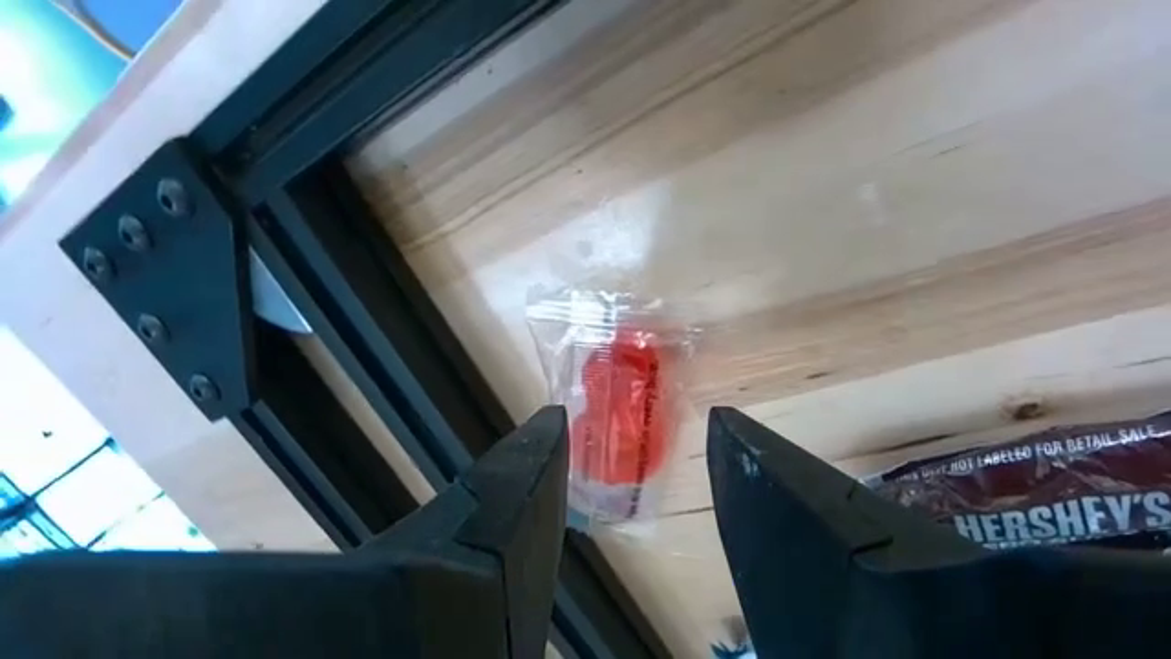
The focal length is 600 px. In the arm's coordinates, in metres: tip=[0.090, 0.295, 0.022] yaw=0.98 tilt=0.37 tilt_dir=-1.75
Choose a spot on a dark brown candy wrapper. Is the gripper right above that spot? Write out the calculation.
Dark brown candy wrapper: pixel (1034, 504)
Where the gripper would land: (684, 347)
Error right in the image ≈ 0.073 m
Error up in the image ≈ -0.015 m
Image right, in the arm's axes = (cos(yaw), sin(yaw)) = (cos(0.98), sin(0.98)) = (0.557, 0.830)
Image up, in the arm's axes = (-sin(yaw), cos(yaw)) = (-0.830, 0.557)
Move = error right · image right + error up · image up = 0.073 · (0.557, 0.830) + (-0.015) · (-0.830, 0.557) = (0.053, 0.052) m
New position = tip + move = (0.090, 0.295) + (0.053, 0.052) = (0.143, 0.347) m
Distance to move = √(0.053² + 0.052²) = 0.074 m
Lined up (within 0.02 m)? 0.074 ≥ 0.02, so no
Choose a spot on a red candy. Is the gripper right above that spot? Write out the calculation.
Red candy: pixel (619, 420)
Where the gripper would land: (684, 347)
Error right in the image ≈ -0.013 m
Error up in the image ≈ -0.018 m
Image right, in the arm's axes = (cos(yaw), sin(yaw)) = (cos(0.98), sin(0.98)) = (0.557, 0.830)
Image up, in the arm's axes = (-sin(yaw), cos(yaw)) = (-0.830, 0.557)
Move = error right · image right + error up · image up = -0.013 · (0.557, 0.830) + (-0.018) · (-0.830, 0.557) = (0.008, -0.021) m
New position = tip + move = (0.090, 0.295) + (0.008, -0.021) = (0.098, 0.274) m
Distance to move = √(0.008² + (-0.021)²) = 0.022 m
Lined up (within 0.02 m)? 0.022 ≥ 0.02, so no
